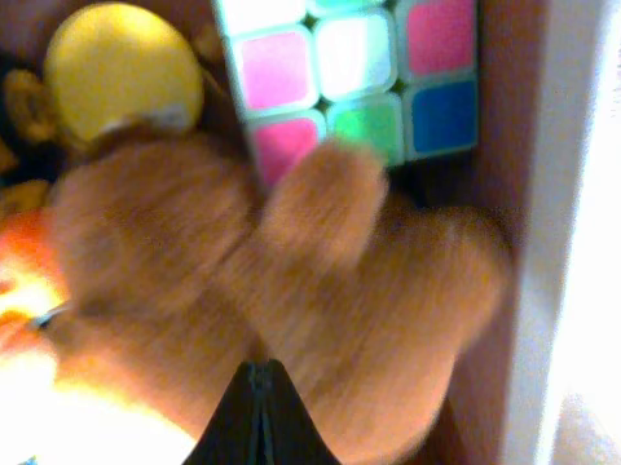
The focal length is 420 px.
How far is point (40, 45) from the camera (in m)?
0.137
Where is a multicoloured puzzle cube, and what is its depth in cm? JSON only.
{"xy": [355, 69], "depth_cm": 9.5}
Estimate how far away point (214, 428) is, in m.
0.065
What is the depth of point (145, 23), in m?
0.131
